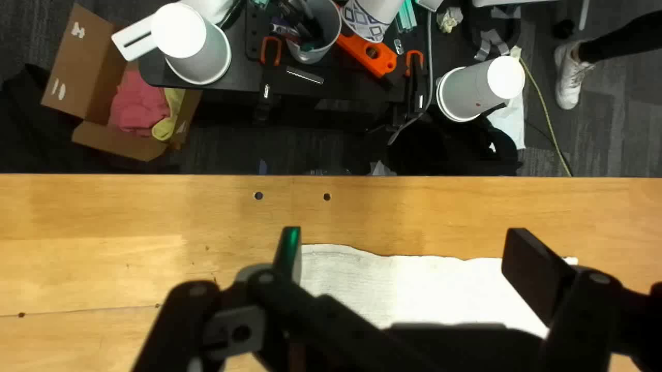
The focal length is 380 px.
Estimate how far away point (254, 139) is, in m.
1.336
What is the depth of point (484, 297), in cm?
50.4
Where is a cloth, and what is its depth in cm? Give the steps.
Location: (138, 107)
Opposite edges: (117, 94), (164, 117)
Apparent size = sqrt((164 - 117)^2 + (117 - 94)^2) = 52 px
Actual size ≈ 15.4 cm
Depth = focal length * actual size / apparent size = 380 * 15.4 / 52 = 112.5 cm
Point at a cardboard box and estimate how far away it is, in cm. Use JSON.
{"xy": [90, 66], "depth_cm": 99.1}
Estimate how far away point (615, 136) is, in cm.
162.6
